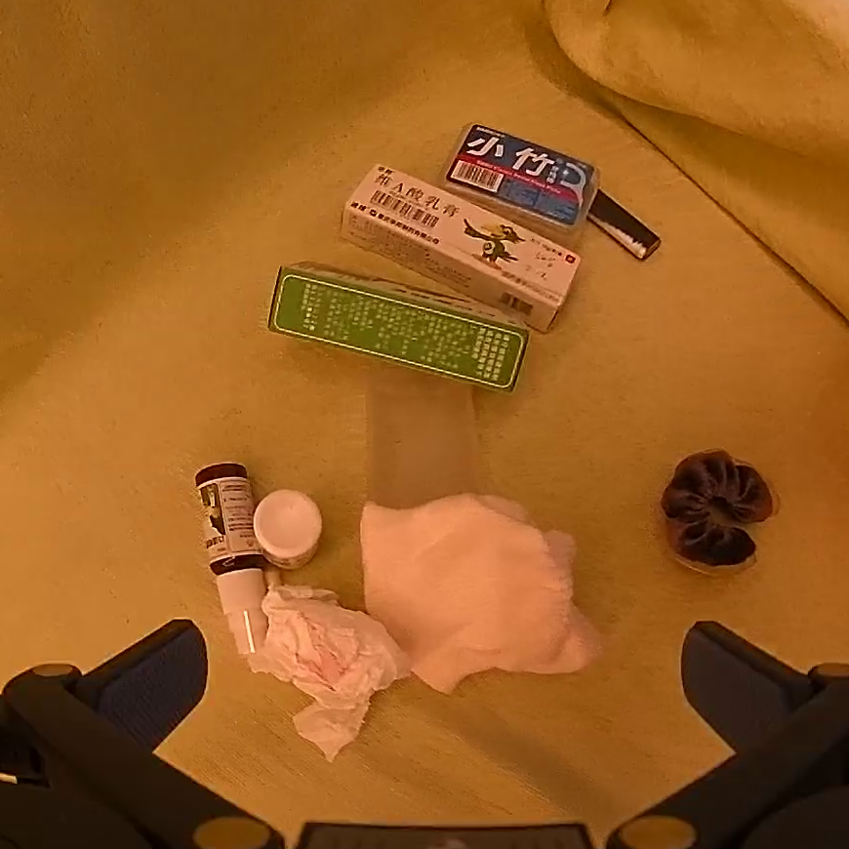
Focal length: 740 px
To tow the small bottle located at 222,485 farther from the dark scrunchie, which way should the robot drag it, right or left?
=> left
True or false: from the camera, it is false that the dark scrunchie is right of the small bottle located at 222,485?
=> false
